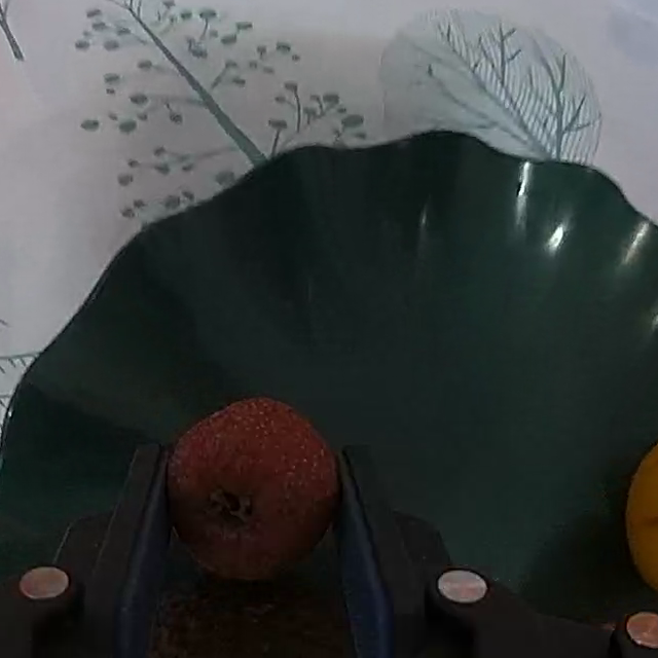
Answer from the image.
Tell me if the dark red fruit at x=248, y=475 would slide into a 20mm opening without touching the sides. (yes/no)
no

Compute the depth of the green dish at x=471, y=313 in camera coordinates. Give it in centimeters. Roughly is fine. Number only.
17

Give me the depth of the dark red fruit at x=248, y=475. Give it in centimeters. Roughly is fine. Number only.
10

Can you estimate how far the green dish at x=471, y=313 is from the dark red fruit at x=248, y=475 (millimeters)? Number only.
95

